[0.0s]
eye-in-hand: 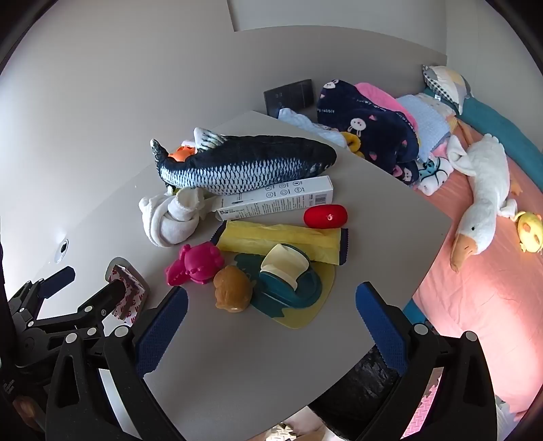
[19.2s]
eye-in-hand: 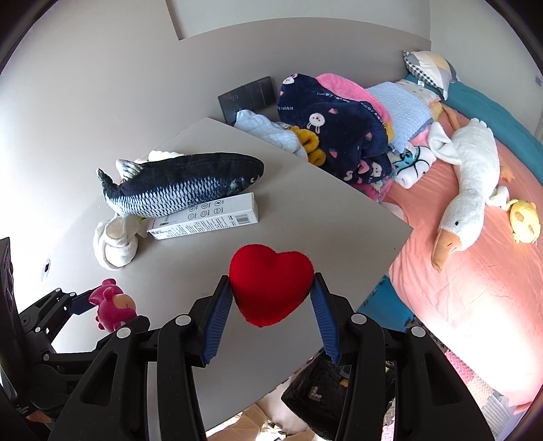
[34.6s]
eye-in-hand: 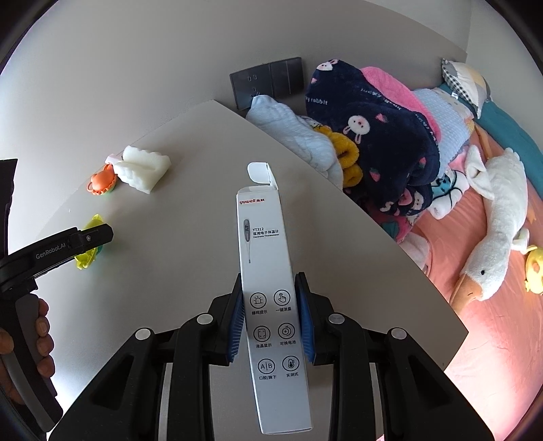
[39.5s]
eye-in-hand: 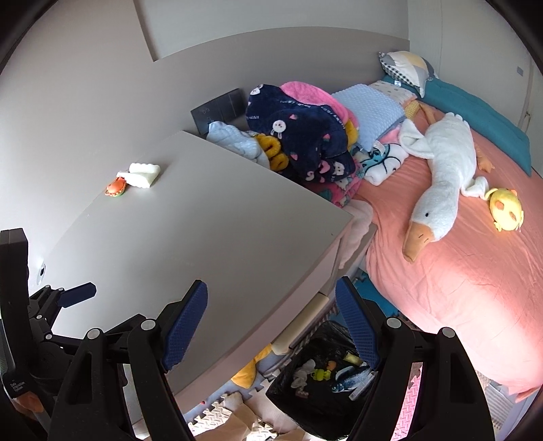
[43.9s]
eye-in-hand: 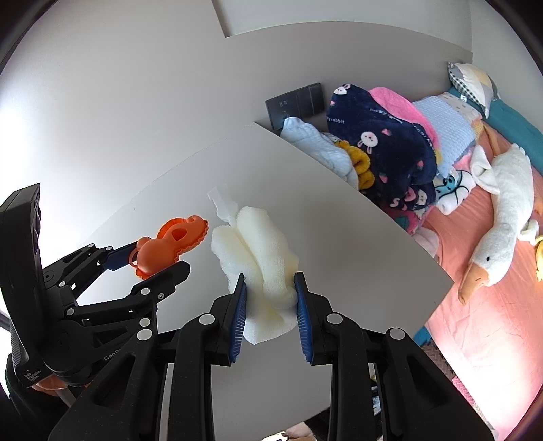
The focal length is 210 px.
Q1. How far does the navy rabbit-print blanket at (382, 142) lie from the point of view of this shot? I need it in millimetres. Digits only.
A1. 358

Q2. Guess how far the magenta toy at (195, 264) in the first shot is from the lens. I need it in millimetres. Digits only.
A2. 192

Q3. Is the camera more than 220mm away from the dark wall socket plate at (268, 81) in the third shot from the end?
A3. Yes

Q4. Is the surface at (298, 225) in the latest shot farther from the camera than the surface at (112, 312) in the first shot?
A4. Yes

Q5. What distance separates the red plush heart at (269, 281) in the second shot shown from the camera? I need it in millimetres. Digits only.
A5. 105

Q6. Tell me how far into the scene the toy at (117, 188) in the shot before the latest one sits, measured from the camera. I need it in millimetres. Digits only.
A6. 349

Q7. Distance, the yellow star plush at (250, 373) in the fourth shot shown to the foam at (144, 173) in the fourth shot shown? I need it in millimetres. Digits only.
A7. 835

